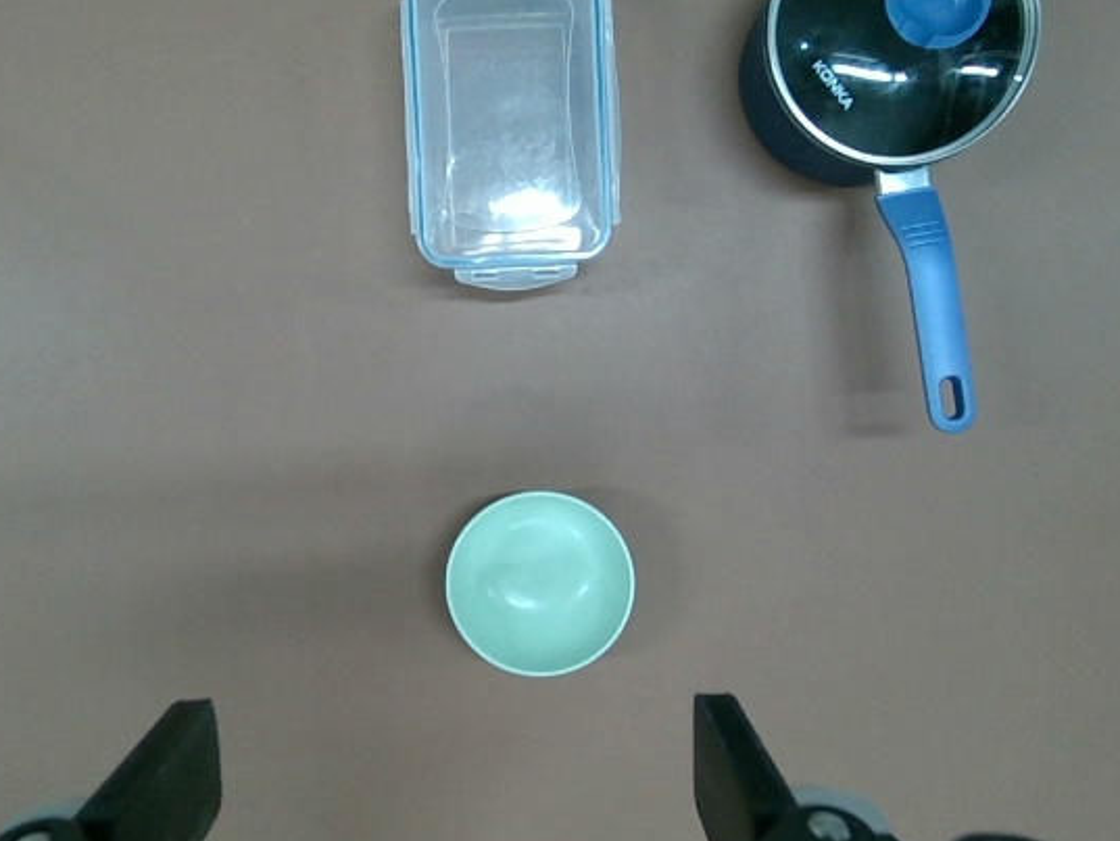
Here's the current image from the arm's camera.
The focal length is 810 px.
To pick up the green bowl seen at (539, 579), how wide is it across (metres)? 0.137 metres
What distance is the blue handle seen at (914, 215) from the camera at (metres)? 0.526 metres
